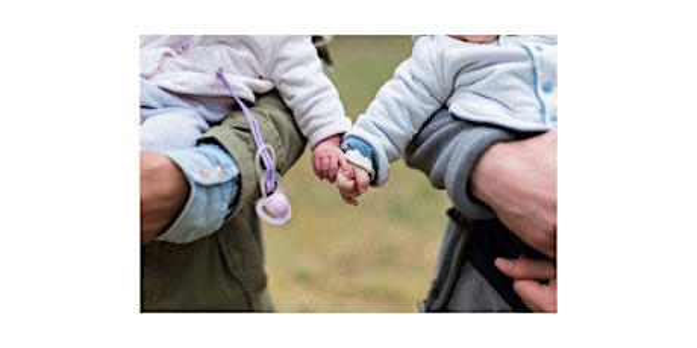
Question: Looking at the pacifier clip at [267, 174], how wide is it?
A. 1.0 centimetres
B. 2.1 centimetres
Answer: B

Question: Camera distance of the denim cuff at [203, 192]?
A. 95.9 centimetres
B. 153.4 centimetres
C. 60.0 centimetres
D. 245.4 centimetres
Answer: B

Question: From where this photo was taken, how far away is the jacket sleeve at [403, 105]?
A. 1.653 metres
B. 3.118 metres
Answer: A

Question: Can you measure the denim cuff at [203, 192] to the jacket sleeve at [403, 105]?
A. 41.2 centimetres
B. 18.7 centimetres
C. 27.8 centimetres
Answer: C

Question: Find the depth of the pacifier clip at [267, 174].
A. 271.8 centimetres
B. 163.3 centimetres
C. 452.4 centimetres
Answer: B

